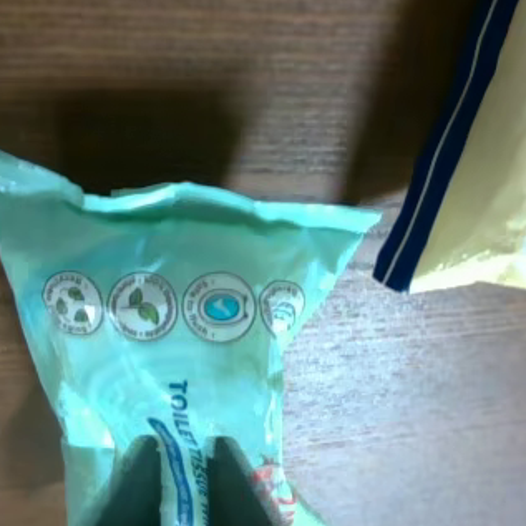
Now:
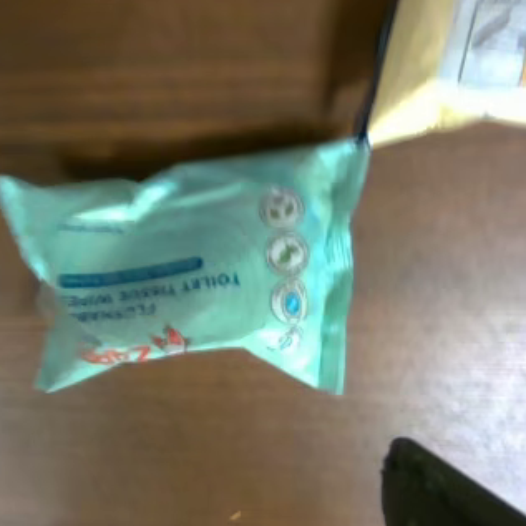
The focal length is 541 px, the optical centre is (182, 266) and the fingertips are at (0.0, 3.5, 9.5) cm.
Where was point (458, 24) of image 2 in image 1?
out of view
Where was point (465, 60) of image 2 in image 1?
out of view
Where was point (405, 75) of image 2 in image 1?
[480, 234]
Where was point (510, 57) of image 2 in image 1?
out of view
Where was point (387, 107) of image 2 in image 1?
[445, 260]
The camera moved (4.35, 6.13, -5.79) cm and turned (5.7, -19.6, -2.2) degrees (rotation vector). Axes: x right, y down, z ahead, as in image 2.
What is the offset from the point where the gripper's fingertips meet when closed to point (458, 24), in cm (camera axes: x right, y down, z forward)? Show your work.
Same point in image 1: out of view, so can't triangulate
Estimated depth ≈ 13.8 cm
Right of the camera = (x - centre x) × depth / focal length = (458 - 182) × 13.8 / 541 = 7.0 cm
Down from the camera = (y - centre y) × depth / focal length = (24 - 266) × 13.8 / 541 = -6.2 cm
From the fingertips = (right, down, depth) - fingertips = (7.0, -6.2, 13.8) - (0.0, 3.5, 9.5) = (7.0, -9.7, 4.3) cm
Between the fingers? no
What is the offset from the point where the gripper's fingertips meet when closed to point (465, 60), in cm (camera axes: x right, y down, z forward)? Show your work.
Same point in image 1: out of view, so can't triangulate
Estimated depth ≈ 14.0 cm
Right of the camera = (x - centre x) × depth / focal length = (465 - 182) × 14.0 / 541 = 7.3 cm
Down from the camera = (y - centre y) × depth / focal length = (60 - 266) × 14.0 / 541 = -5.3 cm
From the fingertips = (right, down, depth) - fingertips = (7.3, -5.3, 14.0) - (0.0, 3.5, 9.5) = (7.3, -8.8, 4.5) cm
Between the fingers? no
